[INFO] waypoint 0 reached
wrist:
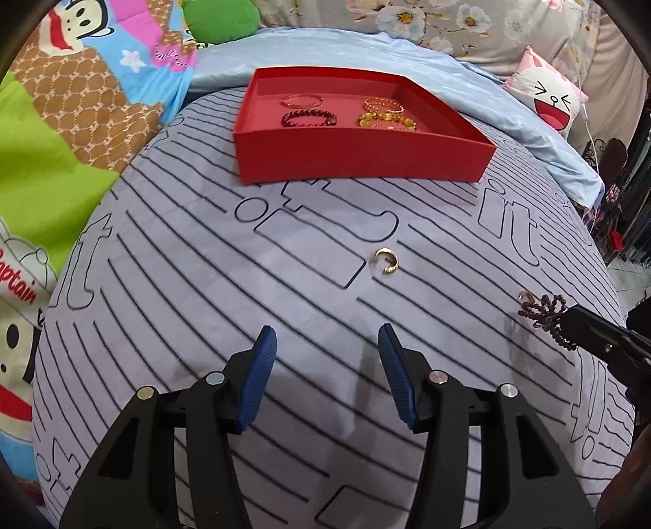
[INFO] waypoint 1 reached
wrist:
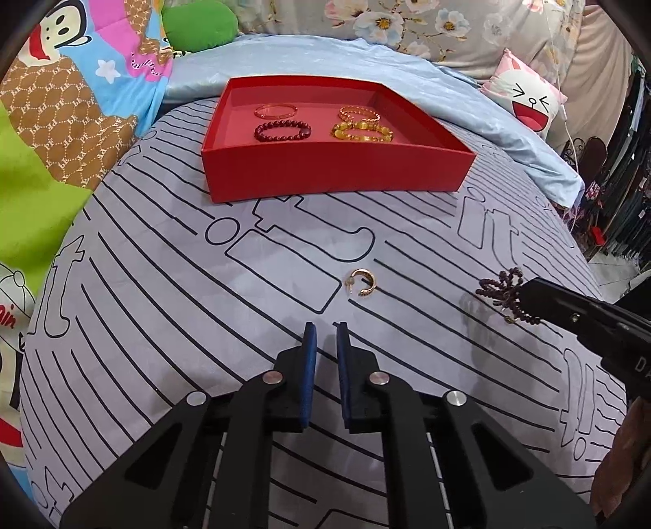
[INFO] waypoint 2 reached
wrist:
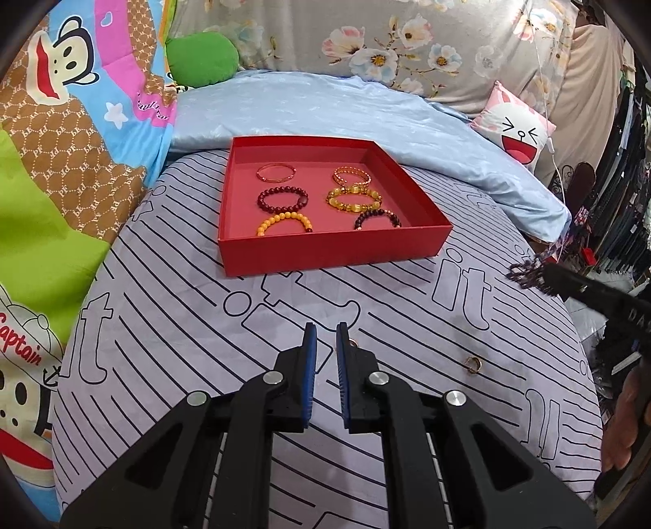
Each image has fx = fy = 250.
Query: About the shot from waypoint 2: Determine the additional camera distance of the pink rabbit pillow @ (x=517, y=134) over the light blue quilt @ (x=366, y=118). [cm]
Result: about 21.4 cm
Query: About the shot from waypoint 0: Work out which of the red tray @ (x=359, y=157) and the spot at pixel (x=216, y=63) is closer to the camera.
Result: the red tray @ (x=359, y=157)
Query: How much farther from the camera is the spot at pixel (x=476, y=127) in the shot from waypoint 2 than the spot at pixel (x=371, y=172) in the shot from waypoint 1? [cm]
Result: 68.7 cm
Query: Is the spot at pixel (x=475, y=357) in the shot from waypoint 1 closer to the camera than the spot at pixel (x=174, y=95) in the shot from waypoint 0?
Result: yes
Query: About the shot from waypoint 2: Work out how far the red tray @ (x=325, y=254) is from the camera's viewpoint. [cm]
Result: about 23.1 cm
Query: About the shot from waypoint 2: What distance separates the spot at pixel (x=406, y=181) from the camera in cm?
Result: about 32.3 cm
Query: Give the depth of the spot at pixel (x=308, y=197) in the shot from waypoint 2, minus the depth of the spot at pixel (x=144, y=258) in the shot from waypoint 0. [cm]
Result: 18.1 cm
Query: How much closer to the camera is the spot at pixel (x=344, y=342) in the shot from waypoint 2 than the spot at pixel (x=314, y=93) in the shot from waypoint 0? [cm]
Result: 22.4 cm
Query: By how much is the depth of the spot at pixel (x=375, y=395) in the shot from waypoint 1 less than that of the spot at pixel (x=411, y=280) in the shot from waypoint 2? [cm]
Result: 18.5 cm
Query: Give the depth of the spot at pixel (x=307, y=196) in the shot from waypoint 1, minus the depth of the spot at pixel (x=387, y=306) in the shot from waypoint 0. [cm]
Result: 5.2 cm
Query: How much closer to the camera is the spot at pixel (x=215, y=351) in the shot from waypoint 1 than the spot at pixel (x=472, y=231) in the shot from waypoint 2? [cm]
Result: 22.5 cm
